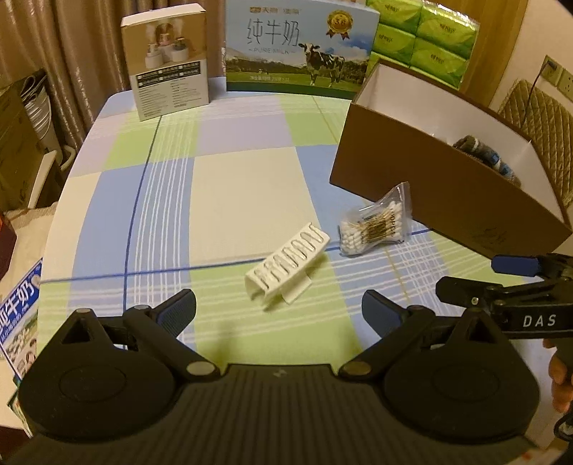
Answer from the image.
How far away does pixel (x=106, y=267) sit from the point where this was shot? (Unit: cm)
24.7 centimetres.
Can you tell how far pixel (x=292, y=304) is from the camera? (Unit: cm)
24.8 centimetres.
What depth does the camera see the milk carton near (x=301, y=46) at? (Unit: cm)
40.5 centimetres.
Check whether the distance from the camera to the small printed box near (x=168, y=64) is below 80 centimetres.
Yes.
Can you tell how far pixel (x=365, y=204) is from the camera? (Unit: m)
0.330 metres.
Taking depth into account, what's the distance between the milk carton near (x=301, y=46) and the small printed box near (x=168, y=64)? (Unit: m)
0.236 metres.
